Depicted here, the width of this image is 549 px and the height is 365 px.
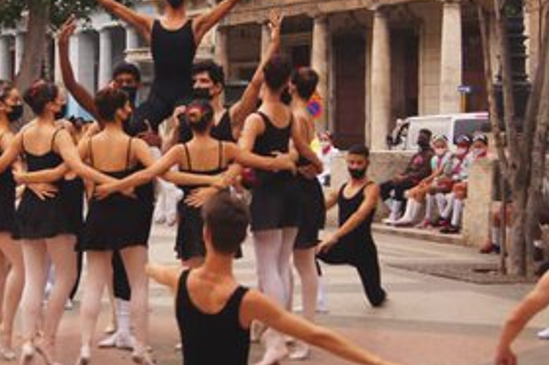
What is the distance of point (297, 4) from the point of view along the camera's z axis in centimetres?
4155

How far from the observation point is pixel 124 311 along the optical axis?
32.7 feet

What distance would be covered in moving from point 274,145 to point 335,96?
110 feet

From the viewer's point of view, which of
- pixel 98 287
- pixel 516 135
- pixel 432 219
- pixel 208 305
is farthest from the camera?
pixel 432 219

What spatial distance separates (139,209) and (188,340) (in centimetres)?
335

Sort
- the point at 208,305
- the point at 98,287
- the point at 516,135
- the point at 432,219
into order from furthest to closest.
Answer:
the point at 432,219, the point at 516,135, the point at 98,287, the point at 208,305

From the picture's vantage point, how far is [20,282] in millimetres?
9247

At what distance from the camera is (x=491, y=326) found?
1107 centimetres

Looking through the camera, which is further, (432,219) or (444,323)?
(432,219)

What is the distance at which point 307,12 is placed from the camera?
40.9 m

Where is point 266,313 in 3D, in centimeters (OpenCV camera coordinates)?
(-3, 49, 547)

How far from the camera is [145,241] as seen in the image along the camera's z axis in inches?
354

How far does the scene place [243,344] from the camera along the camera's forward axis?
5.62 metres

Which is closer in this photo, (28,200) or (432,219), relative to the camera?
(28,200)

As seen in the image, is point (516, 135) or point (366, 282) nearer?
point (366, 282)

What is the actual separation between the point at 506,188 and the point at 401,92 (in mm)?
26176

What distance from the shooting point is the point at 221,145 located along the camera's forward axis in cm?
895

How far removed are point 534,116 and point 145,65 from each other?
48.7ft

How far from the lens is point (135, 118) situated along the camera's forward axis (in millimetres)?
10026

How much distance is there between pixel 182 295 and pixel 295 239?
4.21m

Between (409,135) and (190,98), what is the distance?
17.1m

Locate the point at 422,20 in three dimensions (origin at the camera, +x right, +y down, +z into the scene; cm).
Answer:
(393, -430, 3905)

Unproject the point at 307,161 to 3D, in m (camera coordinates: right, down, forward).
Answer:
(0.22, -0.14, 9.57)
